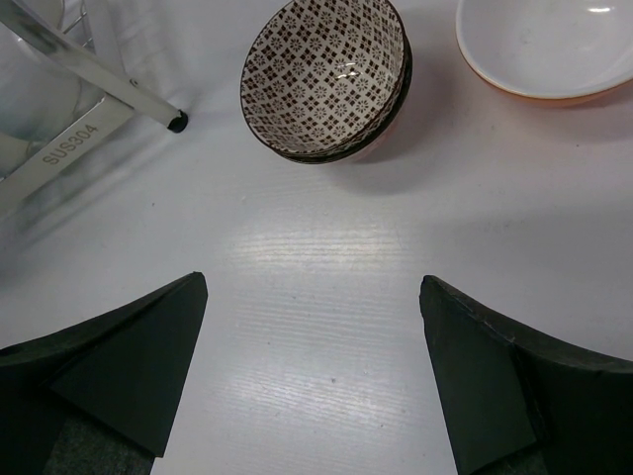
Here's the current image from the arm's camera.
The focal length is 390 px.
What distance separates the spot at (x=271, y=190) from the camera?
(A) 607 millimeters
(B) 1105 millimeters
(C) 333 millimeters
C
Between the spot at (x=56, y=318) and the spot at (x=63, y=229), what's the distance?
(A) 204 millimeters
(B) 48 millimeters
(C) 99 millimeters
C
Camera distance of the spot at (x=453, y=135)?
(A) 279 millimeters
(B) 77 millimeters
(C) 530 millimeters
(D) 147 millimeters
A
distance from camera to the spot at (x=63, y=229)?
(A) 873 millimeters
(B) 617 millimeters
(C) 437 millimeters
C
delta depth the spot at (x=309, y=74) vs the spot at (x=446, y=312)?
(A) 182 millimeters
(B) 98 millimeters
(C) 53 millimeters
A
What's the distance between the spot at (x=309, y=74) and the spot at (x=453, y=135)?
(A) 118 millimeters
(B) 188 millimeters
A
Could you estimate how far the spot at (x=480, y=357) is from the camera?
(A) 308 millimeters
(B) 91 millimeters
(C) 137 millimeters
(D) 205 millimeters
B
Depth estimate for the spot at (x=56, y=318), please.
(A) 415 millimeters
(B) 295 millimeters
A
